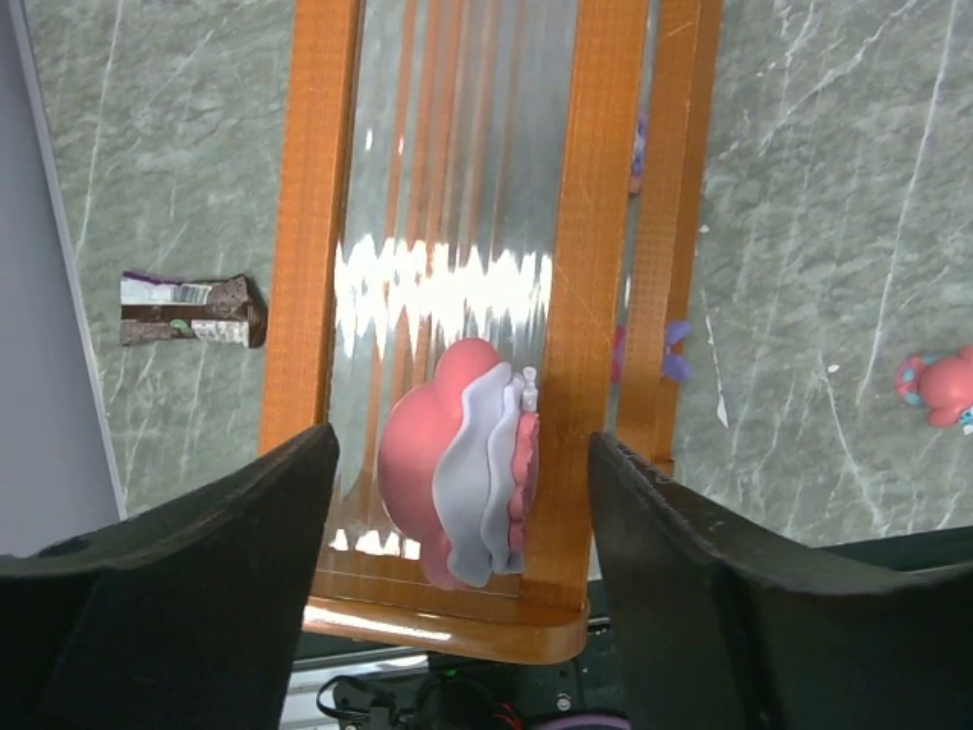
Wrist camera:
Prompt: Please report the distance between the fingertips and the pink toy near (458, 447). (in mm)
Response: 3 millimeters.

